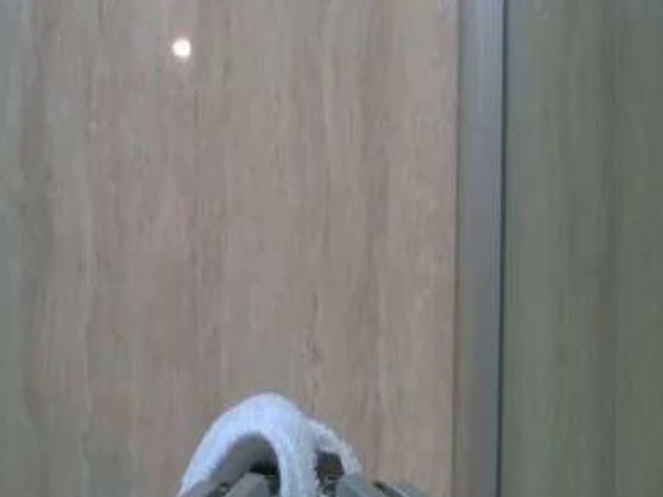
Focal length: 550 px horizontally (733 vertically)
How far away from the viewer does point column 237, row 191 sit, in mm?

541 mm or so.

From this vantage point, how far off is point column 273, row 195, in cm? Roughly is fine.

Approximately 55 cm.

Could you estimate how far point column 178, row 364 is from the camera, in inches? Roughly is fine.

Its depth is about 21 in.

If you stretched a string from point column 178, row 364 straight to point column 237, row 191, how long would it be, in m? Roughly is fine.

Estimated: 0.14 m.

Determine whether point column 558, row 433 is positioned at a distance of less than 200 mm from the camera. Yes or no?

no

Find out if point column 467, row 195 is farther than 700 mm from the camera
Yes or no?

no

